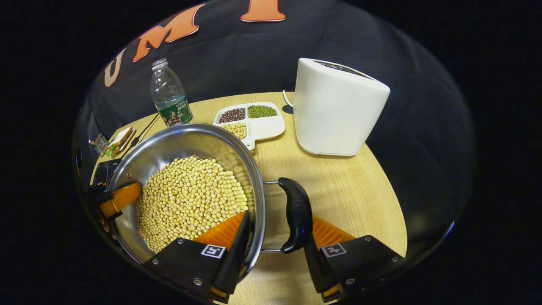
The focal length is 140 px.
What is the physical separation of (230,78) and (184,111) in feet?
1.124

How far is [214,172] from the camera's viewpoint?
188 mm

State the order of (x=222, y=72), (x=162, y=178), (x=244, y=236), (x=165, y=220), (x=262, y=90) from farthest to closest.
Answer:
(x=262, y=90), (x=222, y=72), (x=162, y=178), (x=165, y=220), (x=244, y=236)

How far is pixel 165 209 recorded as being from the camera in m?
0.139

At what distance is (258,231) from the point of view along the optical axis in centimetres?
9.1

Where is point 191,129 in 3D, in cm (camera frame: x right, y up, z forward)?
(-12.1, 4.5, 17.6)

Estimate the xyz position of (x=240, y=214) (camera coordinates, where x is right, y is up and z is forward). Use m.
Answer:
(-0.034, -0.071, 0.131)

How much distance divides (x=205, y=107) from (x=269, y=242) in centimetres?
44.8

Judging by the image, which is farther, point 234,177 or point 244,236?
point 234,177

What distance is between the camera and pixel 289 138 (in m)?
0.261

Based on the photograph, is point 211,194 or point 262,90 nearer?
point 211,194

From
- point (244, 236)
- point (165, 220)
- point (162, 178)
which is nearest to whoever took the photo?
point (244, 236)

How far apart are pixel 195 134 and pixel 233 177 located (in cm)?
9.4

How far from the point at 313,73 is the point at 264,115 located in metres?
0.182

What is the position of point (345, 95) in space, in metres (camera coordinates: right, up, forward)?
(0.088, 0.082, 0.130)

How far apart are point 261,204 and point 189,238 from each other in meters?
0.121

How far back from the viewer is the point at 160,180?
0.172 meters

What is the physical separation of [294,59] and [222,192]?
21.18 inches

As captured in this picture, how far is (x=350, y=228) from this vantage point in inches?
5.36

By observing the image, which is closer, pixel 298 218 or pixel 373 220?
pixel 298 218

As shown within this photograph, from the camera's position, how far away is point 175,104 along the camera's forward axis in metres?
0.175

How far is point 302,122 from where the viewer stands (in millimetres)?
199

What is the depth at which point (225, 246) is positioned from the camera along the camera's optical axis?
0.234 ft
